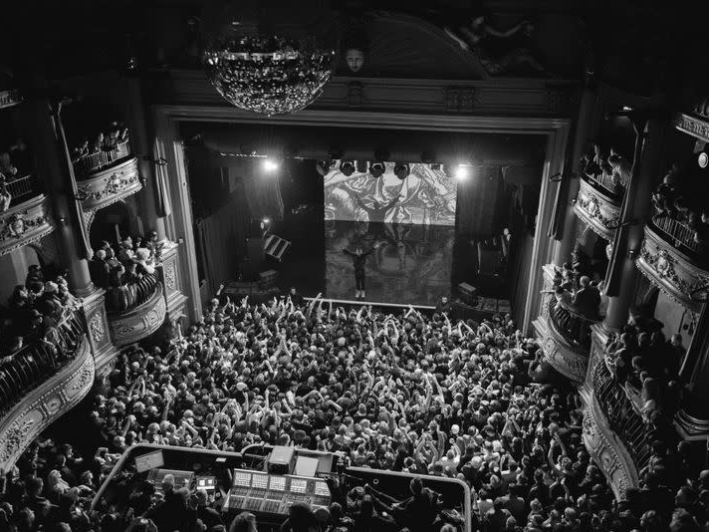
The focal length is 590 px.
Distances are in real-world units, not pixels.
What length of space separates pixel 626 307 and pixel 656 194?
2.08m

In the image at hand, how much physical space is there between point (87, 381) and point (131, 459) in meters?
2.36

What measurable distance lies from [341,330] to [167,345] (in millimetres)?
4022

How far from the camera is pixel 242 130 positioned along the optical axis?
1249cm

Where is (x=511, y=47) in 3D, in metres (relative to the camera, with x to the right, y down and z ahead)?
(2.86, -3.99, 10.71)

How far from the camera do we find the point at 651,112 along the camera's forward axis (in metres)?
8.28

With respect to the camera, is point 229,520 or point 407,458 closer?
point 229,520

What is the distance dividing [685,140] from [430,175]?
883cm

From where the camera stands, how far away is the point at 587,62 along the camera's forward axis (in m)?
10.3

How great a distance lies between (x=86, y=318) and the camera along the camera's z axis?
10701 mm

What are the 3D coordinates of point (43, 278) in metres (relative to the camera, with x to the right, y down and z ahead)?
(-5.62, 0.22, 10.76)

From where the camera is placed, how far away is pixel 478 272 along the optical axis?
15.9m

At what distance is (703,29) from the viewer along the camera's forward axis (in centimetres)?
736

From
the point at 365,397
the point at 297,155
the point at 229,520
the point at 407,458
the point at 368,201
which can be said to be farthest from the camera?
the point at 368,201

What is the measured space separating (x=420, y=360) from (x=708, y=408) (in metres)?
5.36

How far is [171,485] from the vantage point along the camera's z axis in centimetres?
785

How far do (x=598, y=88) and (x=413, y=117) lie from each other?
3.40 meters

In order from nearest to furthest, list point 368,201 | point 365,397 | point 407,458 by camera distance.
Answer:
point 407,458 < point 365,397 < point 368,201

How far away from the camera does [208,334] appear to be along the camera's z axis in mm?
12863

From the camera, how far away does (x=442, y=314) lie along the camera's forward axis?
13891 mm

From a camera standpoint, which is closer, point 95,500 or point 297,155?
point 95,500

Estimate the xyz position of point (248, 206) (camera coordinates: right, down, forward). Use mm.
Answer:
(-3112, -1742, 17394)

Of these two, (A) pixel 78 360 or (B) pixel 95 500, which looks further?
(A) pixel 78 360
